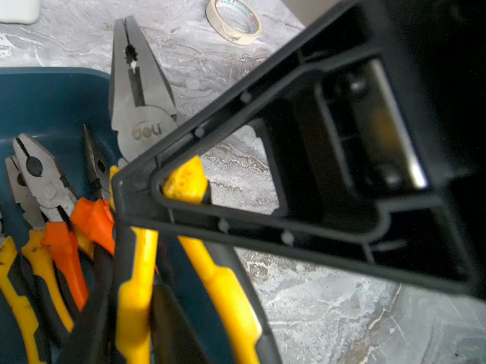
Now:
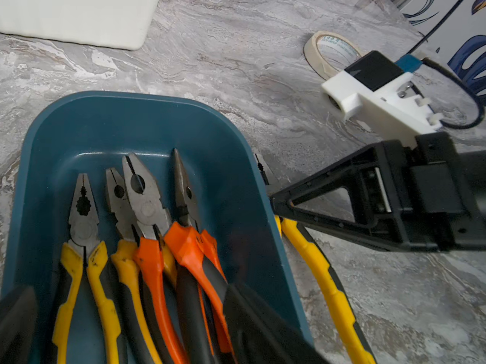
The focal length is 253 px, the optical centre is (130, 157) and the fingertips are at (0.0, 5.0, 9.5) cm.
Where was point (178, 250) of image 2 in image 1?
[85, 226]
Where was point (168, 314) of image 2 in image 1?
[88, 292]
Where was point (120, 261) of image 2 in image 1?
[30, 253]
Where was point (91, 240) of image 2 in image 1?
out of view
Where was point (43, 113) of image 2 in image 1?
out of view
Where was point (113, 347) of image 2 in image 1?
[30, 342]
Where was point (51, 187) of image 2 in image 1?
out of view
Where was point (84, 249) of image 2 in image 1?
out of view
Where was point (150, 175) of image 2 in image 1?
[47, 155]
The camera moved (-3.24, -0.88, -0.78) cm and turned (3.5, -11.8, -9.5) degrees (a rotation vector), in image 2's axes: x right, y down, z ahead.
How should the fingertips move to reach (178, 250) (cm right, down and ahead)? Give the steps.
In image 1: (85, 226)
Lens distortion: small
With the camera's turn undone = (85, 226) rotated by (-3.5, 11.8, 9.5) degrees = (125, 237)
Disparity in x = 125 - 178 = -53 px
Pixels from centre = 125 - 130 = -5 px
Depth = (focal length * move right - pixels from centre * move ahead) / disparity = (253 * (-3.24) - (-5) * (-0.78)) / (-53) = (-819.72 - 3.9) / (-53) = -823.62 / (-53) = 15.5 cm
Right of the camera: about 2.9 cm
Down from the camera: about 5.4 cm
From the fingertips = (right, down, depth) - fingertips = (2.9, 5.4, 15.5) - (0.0, 5.0, 9.5) = (2.9, 0.4, 6.0) cm
Would closing now pinch that exact spot? no
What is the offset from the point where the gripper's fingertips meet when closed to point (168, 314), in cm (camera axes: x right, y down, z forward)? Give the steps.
In image 1: (88, 292)
Lens distortion: small
With the camera's turn undone = (88, 292) rotated by (-3.5, 11.8, 9.5) degrees = (117, 305)
Disparity in x = 117 - 168 = -51 px
Pixels from centre = 117 - 130 = -13 px
Depth = (focal length * move right - pixels from centre * move ahead) / disparity = (253 * (-3.24) - (-13) * (-0.78)) / (-51) = (-819.72 - 10.14) / (-51) = -829.86 / (-51) = 16.3 cm
Right of the camera: about 2.5 cm
Down from the camera: about 9.5 cm
From the fingertips = (right, down, depth) - fingertips = (2.5, 9.5, 16.3) - (0.0, 5.0, 9.5) = (2.5, 4.5, 6.8) cm
Would closing now pinch that exact spot? no
